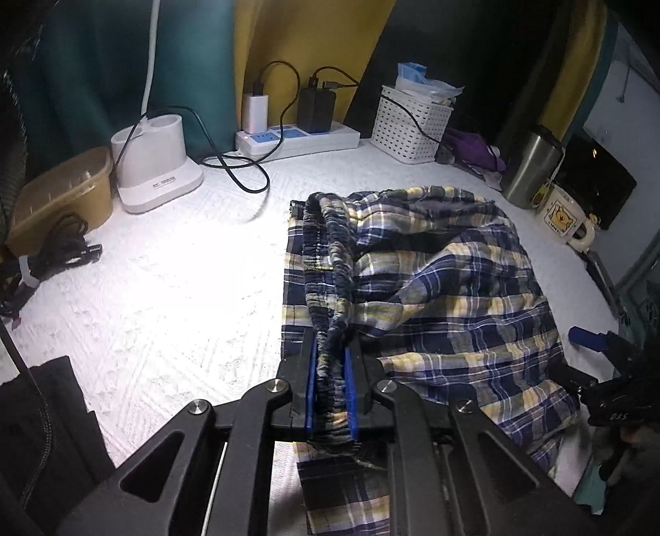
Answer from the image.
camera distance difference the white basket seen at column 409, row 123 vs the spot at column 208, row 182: 74 mm.
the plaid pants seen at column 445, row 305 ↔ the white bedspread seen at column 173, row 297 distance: 192 mm.
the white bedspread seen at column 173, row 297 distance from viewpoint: 157 mm.
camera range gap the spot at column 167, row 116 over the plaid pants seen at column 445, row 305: 49 mm.
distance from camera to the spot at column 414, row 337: 151 mm.
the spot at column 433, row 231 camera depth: 168 mm.
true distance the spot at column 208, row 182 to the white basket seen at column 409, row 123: 301 mm.
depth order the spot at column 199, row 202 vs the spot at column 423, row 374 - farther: The spot at column 199, row 202.
